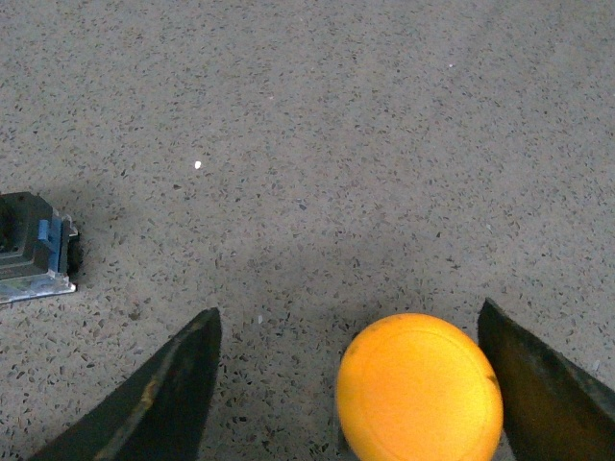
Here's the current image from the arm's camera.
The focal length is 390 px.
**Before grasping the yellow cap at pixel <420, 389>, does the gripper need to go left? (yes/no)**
no

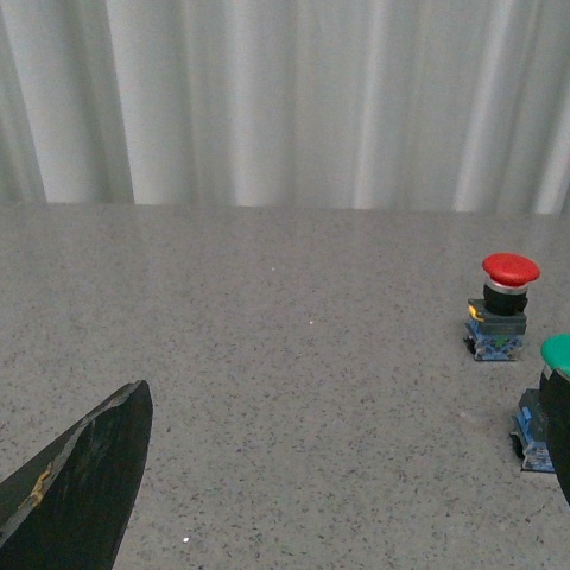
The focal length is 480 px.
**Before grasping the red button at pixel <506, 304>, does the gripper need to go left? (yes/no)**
no

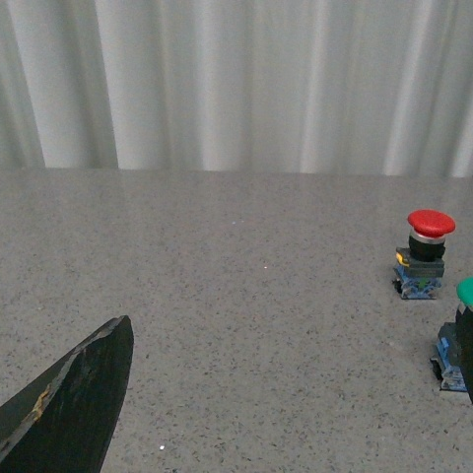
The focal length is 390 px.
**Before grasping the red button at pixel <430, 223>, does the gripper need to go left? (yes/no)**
no

